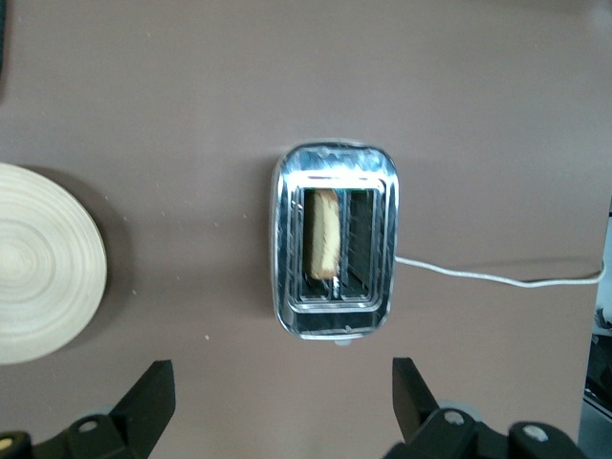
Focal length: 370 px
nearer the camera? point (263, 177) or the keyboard not in frame
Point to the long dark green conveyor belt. no long dark green conveyor belt in this image
